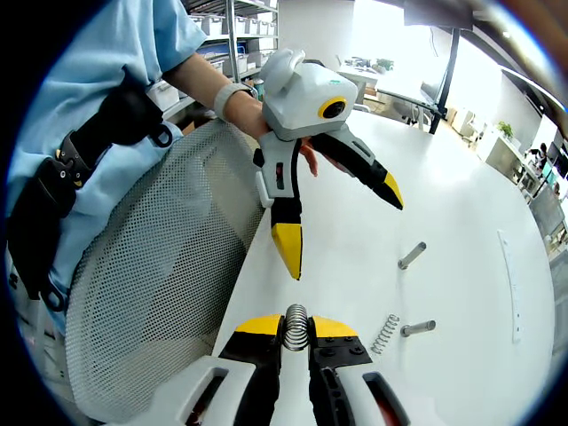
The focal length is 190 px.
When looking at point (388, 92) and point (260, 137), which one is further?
point (388, 92)

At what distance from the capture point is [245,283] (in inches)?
9.14

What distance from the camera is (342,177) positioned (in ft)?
1.143

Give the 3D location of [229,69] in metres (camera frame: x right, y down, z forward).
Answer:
(-0.724, -1.821, 1.531)

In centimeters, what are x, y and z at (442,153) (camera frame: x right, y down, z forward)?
(50.6, -24.7, 44.8)

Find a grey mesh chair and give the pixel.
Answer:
(150,292)

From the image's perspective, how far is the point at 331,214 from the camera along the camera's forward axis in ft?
0.971

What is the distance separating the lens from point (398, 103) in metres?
1.941

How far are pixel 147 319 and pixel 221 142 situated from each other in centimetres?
26.4

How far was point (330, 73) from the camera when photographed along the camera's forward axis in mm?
116

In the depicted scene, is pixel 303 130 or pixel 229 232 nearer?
pixel 303 130

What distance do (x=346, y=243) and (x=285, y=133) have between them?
17.8 cm

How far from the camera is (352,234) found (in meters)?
0.274

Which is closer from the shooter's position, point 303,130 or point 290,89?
point 290,89

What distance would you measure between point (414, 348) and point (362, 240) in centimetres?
18.0

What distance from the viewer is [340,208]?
30.3 cm

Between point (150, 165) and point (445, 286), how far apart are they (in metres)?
0.437

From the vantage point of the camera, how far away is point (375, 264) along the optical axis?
24.4 cm
